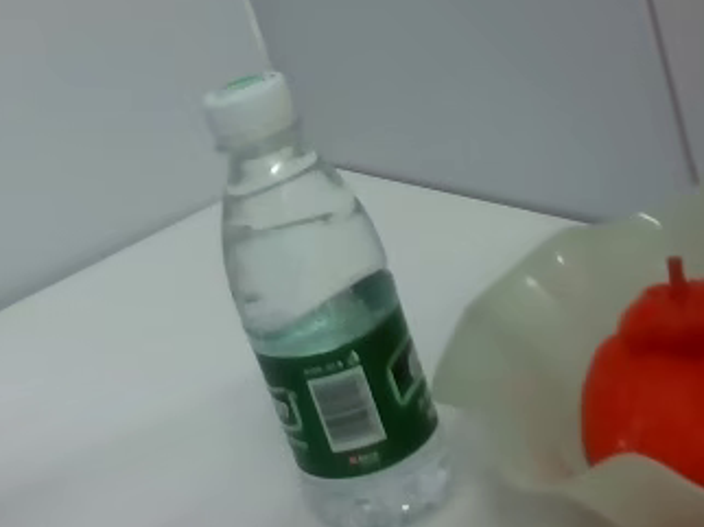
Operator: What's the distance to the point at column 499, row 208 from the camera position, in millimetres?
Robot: approximately 787 millimetres
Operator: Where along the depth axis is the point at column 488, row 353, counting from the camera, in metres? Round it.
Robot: approximately 0.52 metres
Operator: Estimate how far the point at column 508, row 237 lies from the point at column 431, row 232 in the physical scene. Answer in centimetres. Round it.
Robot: approximately 6 centimetres
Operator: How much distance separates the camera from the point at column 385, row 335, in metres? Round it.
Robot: approximately 0.49 metres
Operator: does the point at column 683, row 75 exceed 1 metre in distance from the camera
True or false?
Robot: false
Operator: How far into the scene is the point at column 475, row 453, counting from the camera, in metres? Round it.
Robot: approximately 0.55 metres
